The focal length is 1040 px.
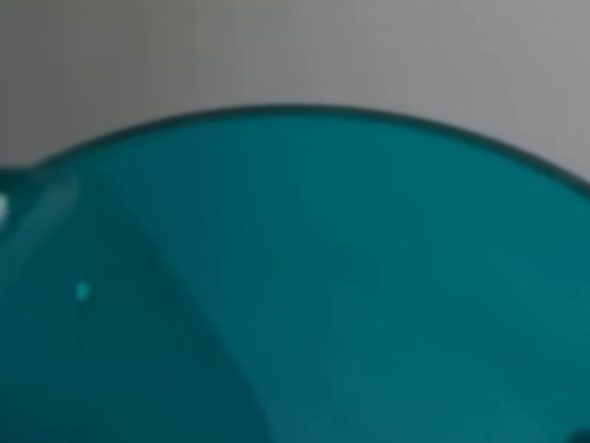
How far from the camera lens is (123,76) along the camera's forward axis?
15.05 inches

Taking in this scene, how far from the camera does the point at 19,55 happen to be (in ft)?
1.286

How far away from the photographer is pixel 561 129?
0.344 meters

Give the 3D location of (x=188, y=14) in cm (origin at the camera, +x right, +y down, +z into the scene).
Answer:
(-3.9, -7.6, 37.9)

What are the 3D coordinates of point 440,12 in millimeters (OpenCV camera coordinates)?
(50, -72, 357)

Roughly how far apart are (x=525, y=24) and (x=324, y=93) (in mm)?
72

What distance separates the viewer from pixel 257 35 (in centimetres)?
37.2

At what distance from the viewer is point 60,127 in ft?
1.267

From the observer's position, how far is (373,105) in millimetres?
360

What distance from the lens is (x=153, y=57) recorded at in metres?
0.381

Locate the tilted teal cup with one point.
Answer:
(303, 356)

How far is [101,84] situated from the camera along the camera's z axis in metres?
0.384
